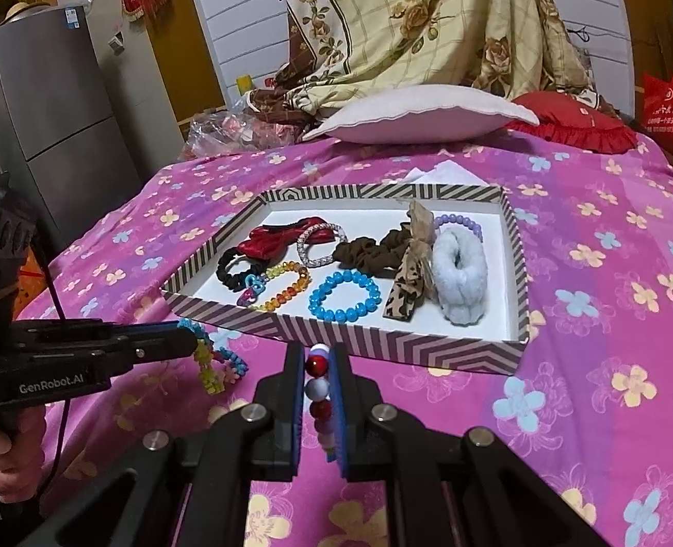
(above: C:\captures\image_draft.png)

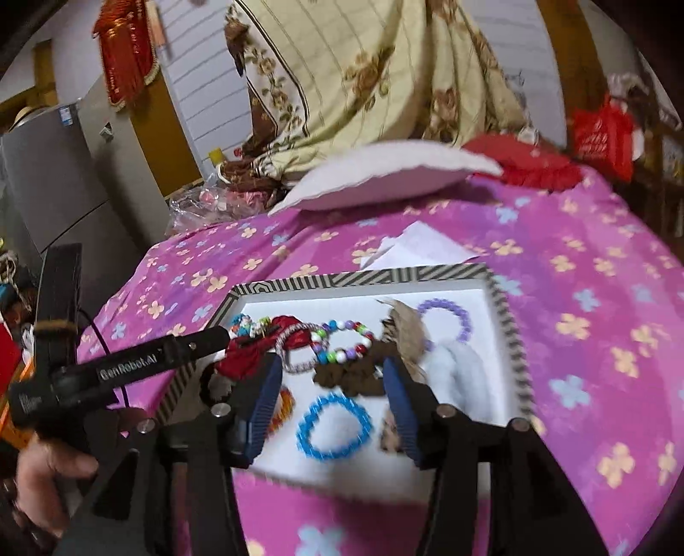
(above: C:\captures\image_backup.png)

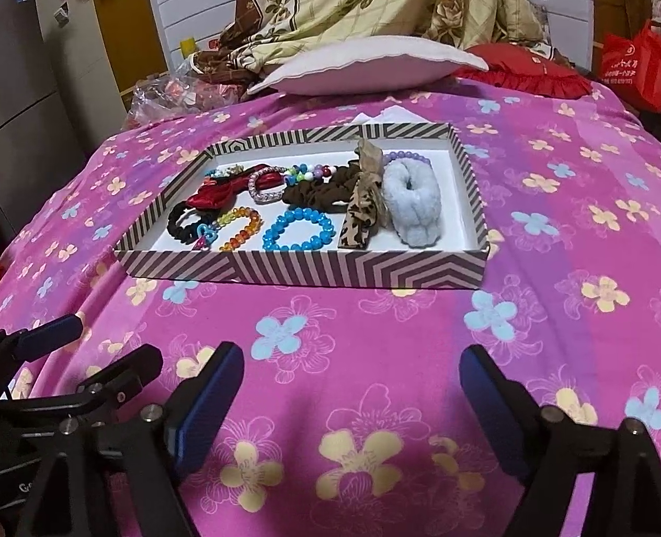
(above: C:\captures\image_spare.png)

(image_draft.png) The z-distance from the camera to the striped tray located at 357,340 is 0.213 m.
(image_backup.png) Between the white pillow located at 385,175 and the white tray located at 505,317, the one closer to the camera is the white tray.
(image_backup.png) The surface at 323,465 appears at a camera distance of 0.174 m.
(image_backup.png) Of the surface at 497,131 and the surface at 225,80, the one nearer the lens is the surface at 497,131.
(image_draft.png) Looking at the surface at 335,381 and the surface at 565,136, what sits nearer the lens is the surface at 335,381.
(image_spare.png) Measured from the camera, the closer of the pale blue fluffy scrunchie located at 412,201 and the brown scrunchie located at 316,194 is the pale blue fluffy scrunchie.
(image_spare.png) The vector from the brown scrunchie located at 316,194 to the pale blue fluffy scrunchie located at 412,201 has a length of 0.106 m.
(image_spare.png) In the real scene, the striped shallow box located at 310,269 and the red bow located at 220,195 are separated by 0.168 m, point to point.
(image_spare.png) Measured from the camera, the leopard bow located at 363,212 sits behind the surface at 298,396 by 0.070 m.
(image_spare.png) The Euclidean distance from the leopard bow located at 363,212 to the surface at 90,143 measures 1.904 m.
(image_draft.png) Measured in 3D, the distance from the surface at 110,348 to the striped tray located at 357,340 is 0.154 m.
